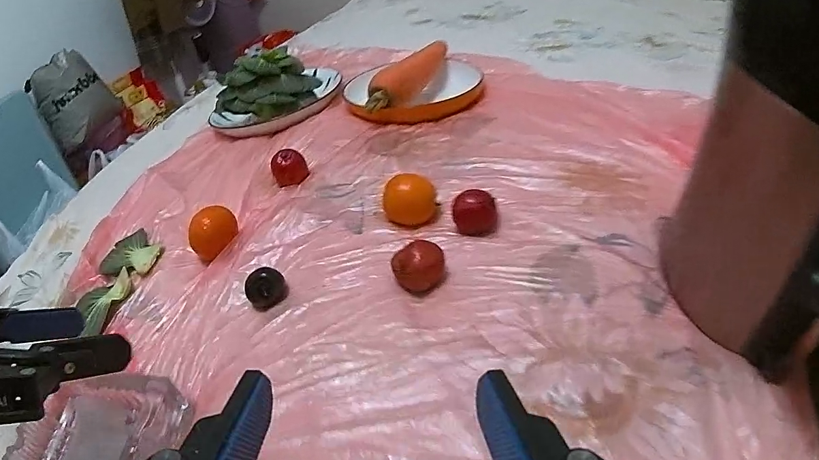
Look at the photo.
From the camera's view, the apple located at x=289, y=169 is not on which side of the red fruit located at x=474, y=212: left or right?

right

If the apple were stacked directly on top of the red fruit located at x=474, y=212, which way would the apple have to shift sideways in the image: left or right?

right

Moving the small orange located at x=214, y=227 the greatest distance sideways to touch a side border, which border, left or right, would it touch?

right

